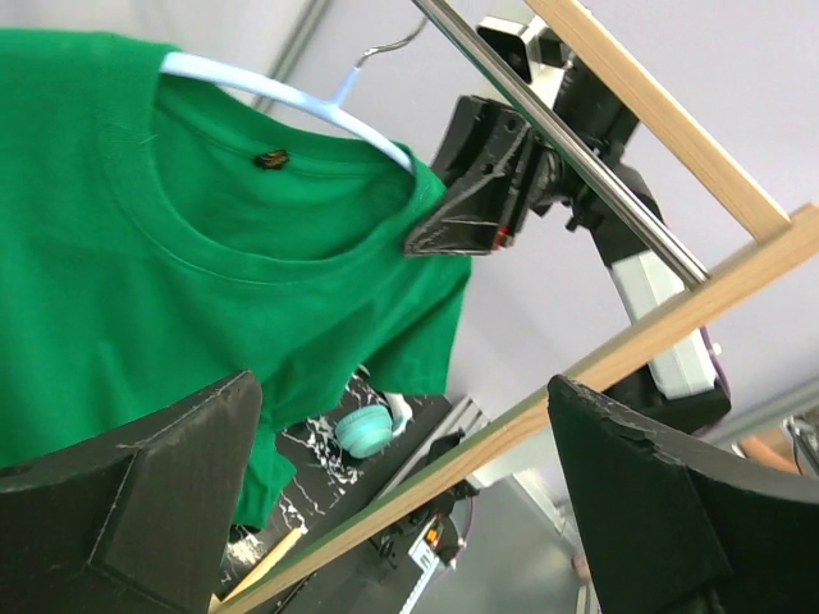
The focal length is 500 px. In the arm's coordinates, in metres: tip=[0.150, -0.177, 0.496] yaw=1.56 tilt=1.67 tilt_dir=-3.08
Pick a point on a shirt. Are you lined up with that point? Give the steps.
Shirt: pixel (192, 256)
Spot straight below the gripper: below the picture
Error right in the picture ≈ -0.065 m
Error up in the picture ≈ 0.133 m
Picture right, in the arm's axes = (cos(yaw), sin(yaw)) = (cos(1.56), sin(1.56)) = (0.011, 1.000)
Picture up, in the arm's axes = (-sin(yaw), cos(yaw)) = (-1.000, 0.011)
Move = error right × picture right + error up × picture up = -0.065 × (0.011, 1.000) + 0.133 × (-1.000, 0.011) = (-0.134, -0.064) m
New position = tip + move = (0.150, -0.177) + (-0.134, -0.064) = (0.016, -0.241) m
Length of the move = √((-0.134)² + (-0.064)²) = 0.148 m
Lined up (within 0.02 m)? 0.148 ≥ 0.02, so no
